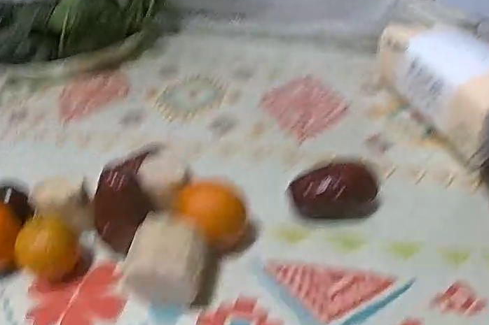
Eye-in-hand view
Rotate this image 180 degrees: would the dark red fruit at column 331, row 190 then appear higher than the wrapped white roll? yes
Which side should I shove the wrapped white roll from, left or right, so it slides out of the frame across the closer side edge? left
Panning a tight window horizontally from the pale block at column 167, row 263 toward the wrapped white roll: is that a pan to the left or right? right
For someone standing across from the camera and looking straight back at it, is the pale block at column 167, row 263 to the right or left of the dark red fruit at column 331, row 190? right
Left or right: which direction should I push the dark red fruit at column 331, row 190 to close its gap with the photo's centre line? left
